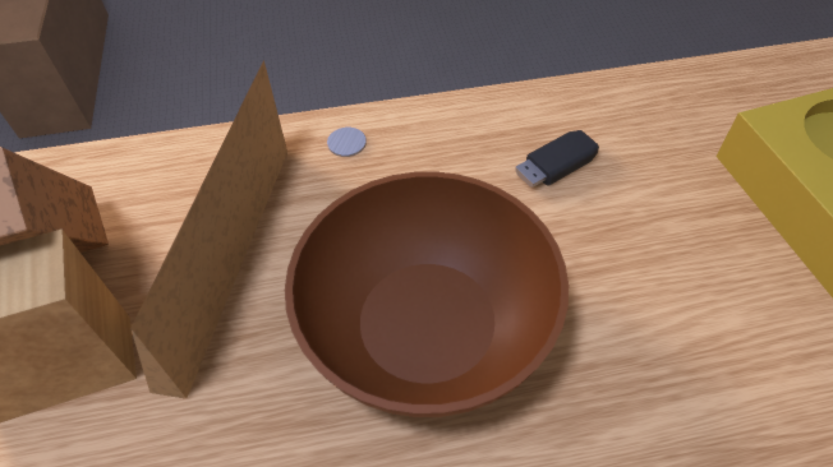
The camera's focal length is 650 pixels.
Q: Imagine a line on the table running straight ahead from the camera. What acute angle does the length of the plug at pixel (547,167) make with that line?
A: about 58 deg
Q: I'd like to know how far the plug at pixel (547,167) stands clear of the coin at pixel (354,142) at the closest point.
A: about 8.0 cm
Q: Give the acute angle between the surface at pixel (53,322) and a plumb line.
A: about 0 deg
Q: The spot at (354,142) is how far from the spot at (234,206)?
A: about 8.4 cm
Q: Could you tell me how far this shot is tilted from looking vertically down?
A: about 36 deg
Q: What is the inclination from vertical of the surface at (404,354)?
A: about 90 deg
